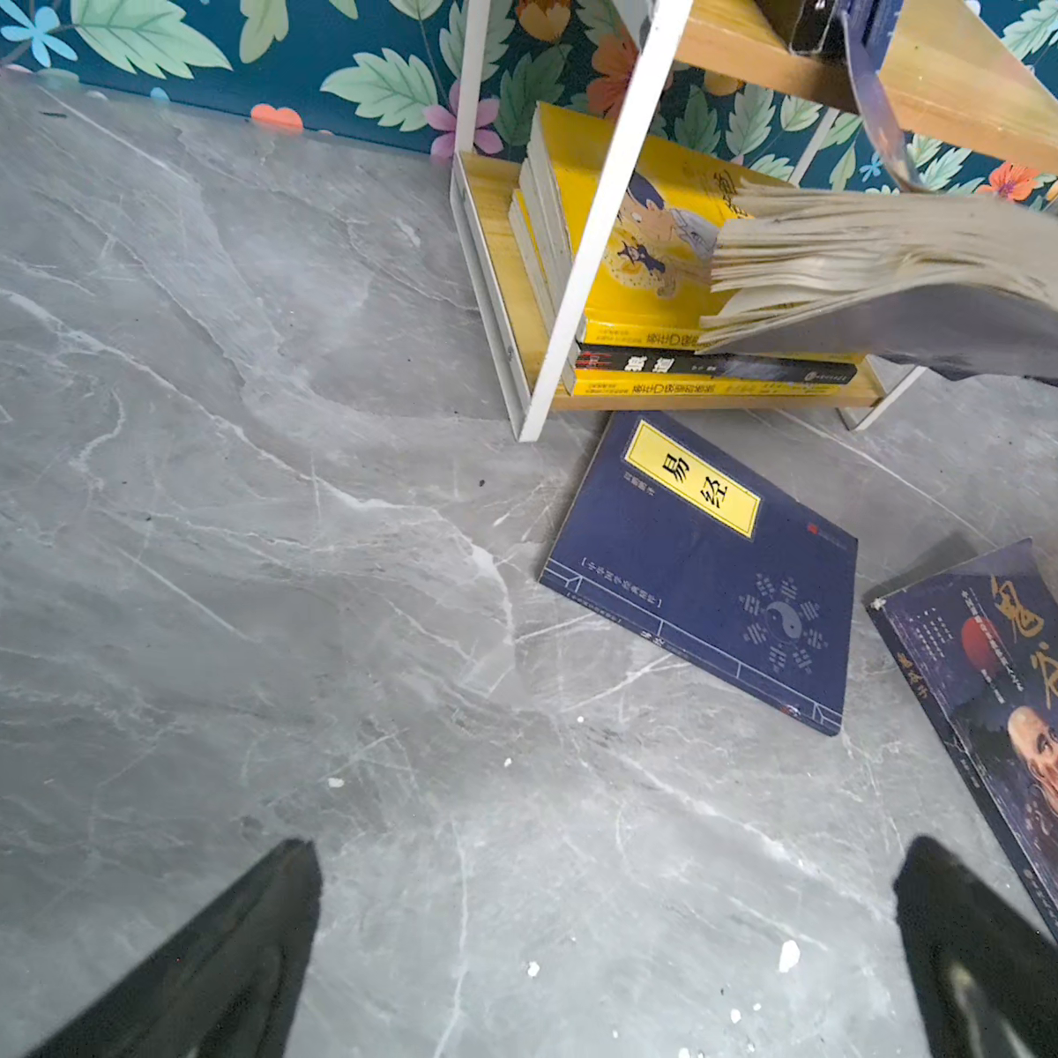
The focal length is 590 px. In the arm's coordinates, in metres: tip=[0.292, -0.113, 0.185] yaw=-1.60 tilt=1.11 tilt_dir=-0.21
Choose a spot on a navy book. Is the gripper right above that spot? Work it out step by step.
Navy book: pixel (689, 553)
Where the gripper would land: (447, 938)
Gap right in the image ≈ 0.111 m
Gap up in the image ≈ 0.178 m
Image right, in the arm's axes = (cos(yaw), sin(yaw)) = (cos(-1.60), sin(-1.60)) = (-0.029, -1.000)
Image up, in the arm's axes = (-sin(yaw), cos(yaw)) = (1.000, -0.029)
Move = gap right × image right + gap up × image up = 0.111 × (-0.029, -1.000) + 0.178 × (1.000, -0.029) = (0.175, -0.116) m
Target = tip + move = (0.292, -0.113) + (0.175, -0.116) = (0.467, -0.229) m
Distance to move = √(0.175² + (-0.116)²) = 0.210 m
Lined up (within 0.02 m)? 0.210 ≥ 0.02, so no
